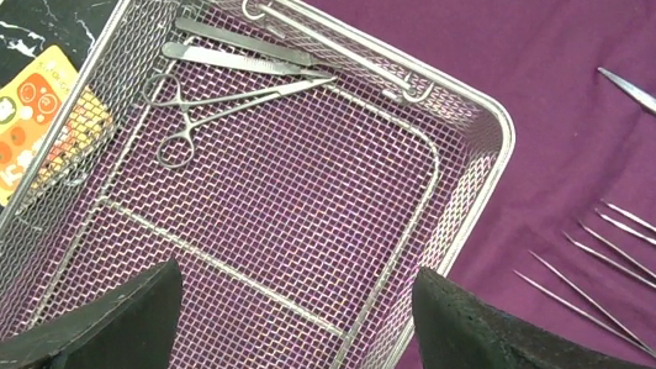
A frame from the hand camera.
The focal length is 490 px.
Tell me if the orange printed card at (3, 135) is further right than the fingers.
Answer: nope
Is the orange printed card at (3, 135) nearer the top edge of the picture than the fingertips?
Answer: yep
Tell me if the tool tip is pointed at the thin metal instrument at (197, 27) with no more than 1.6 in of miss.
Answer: nope
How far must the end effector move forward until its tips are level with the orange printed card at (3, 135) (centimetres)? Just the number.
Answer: 19
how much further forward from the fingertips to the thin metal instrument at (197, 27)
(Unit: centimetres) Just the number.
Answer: 25
